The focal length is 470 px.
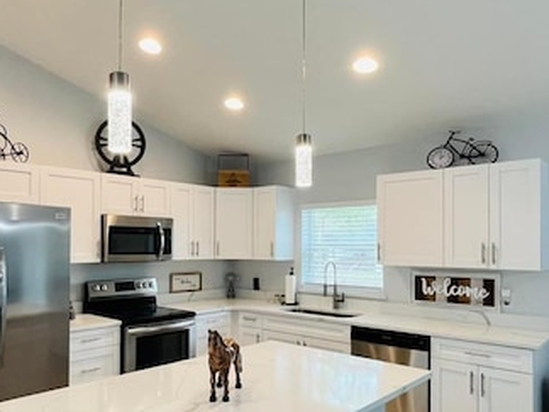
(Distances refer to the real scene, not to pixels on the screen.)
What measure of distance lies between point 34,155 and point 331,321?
292 centimetres

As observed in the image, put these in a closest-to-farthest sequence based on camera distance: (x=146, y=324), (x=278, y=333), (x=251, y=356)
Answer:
(x=251, y=356) → (x=146, y=324) → (x=278, y=333)

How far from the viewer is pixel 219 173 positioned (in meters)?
5.22

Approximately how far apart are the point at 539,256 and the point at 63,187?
356 centimetres

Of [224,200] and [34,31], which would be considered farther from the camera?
[224,200]

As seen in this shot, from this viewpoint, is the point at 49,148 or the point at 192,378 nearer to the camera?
the point at 192,378

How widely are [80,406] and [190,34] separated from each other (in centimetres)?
254

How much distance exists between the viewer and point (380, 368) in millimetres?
2370

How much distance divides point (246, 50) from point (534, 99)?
80.1 inches

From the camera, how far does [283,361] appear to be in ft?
7.96

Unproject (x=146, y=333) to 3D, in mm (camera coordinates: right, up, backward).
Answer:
(-1076, -1065, -3684)

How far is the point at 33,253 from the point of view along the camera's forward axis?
9.54 ft

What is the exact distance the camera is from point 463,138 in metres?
4.18

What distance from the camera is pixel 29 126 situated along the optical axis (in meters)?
3.79

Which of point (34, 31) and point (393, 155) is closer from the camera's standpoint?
point (34, 31)

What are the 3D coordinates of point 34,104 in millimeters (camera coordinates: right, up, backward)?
(-2055, 858, -3844)

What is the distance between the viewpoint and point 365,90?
370 centimetres

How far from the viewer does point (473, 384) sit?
3381mm

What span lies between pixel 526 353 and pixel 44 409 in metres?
2.98

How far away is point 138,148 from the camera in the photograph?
453 centimetres

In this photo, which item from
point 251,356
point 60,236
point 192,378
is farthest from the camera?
point 60,236

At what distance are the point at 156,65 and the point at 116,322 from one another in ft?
6.76

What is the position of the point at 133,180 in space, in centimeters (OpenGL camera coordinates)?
(-131, 22, -416)
